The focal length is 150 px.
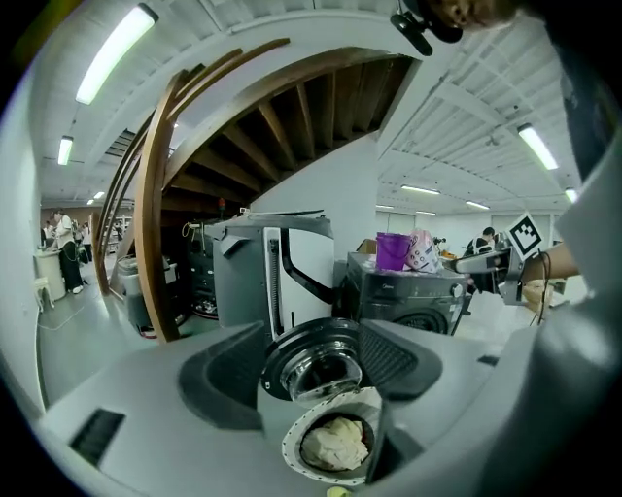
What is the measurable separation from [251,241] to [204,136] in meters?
0.762

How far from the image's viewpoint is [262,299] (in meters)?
0.677

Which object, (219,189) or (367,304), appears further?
(219,189)

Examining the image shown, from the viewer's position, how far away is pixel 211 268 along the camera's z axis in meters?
1.251

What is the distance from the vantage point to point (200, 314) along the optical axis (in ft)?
4.233

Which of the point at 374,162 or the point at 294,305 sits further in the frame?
the point at 374,162

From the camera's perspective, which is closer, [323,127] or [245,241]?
[245,241]

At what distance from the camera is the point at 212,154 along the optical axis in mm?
875

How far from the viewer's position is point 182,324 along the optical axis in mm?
1101

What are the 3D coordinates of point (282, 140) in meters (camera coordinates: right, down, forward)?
(-0.254, -0.995, 1.127)

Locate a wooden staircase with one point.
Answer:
(155, 194)

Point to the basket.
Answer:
(296,445)

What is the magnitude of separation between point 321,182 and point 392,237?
150.2cm

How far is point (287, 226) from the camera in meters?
0.662

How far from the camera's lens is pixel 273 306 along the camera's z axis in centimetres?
68.2

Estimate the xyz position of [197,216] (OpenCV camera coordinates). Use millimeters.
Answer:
(-1265, -374, 1386)

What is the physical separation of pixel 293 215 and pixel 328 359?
70.1cm

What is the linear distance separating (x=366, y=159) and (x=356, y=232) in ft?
3.430

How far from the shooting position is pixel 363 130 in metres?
1.544
